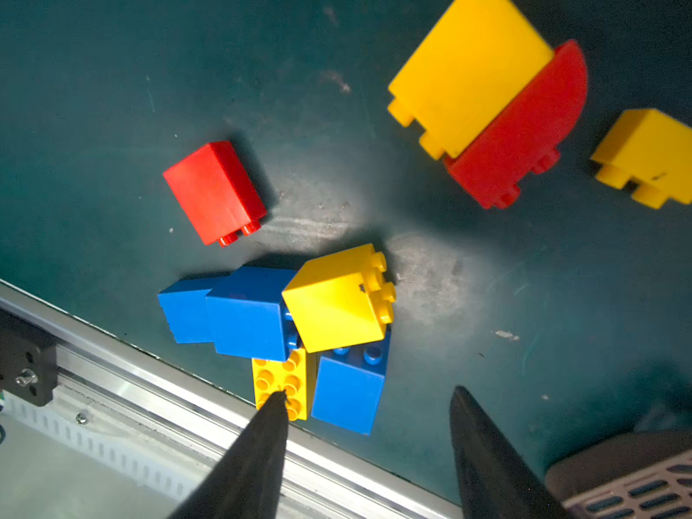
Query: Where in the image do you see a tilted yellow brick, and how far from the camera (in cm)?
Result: <336, 299>, 12.7 centimetres
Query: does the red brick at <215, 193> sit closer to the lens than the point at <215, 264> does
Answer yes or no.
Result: Yes
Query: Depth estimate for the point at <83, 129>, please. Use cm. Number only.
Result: 16.1
